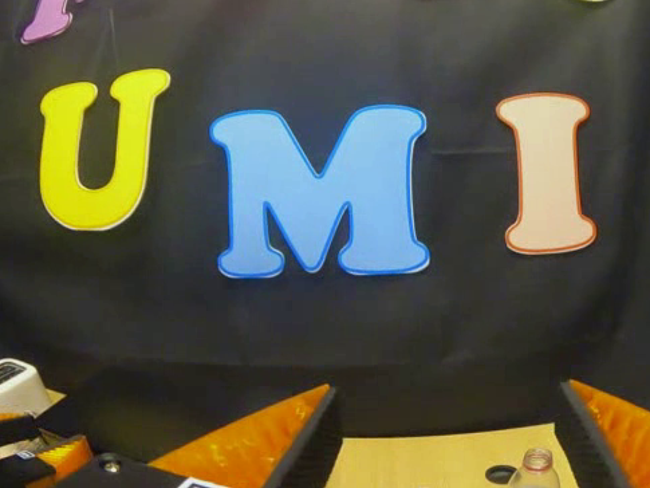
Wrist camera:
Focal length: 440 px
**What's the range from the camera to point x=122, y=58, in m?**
I'd say 0.676 metres.

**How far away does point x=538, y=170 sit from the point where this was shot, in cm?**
That's 62.2 centimetres.

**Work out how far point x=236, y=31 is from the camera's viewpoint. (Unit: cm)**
66.7 centimetres, roughly.

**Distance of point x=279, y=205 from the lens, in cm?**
About 69.3 centimetres from the camera.

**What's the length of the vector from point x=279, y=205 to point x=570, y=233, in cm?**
It's about 47.9 centimetres.

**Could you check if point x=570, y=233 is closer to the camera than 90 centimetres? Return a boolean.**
true

